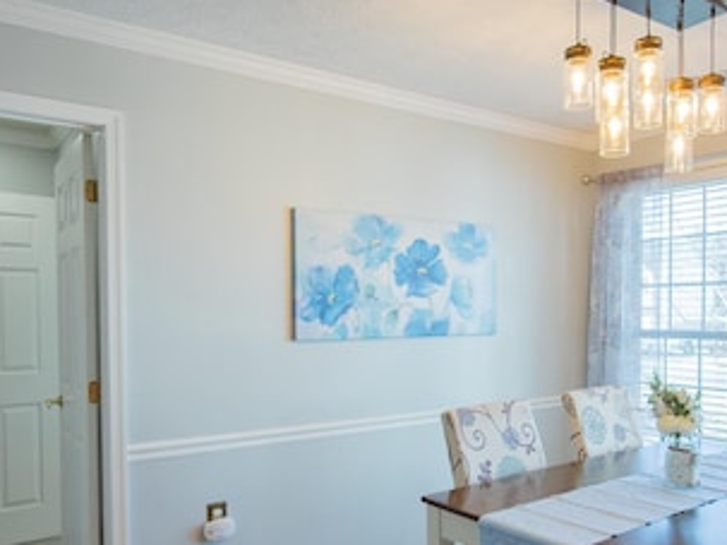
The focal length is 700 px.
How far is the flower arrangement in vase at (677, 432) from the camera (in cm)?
233.0
